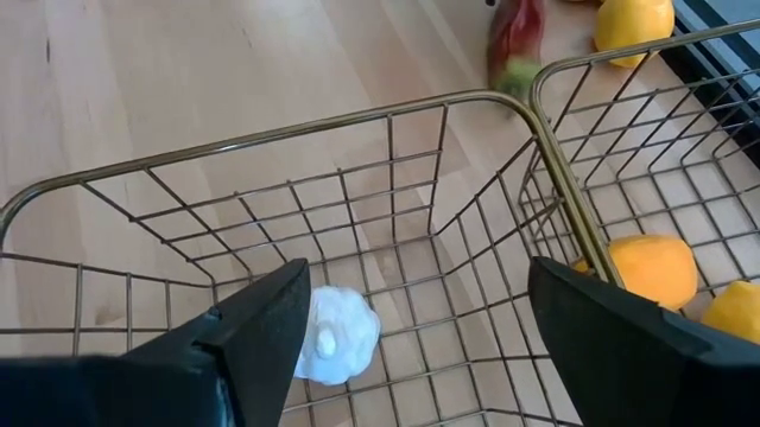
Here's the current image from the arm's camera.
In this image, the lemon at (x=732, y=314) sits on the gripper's right.
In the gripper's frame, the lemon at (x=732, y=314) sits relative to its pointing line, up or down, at 79 mm down.
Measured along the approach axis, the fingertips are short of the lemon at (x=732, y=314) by 93 mm.
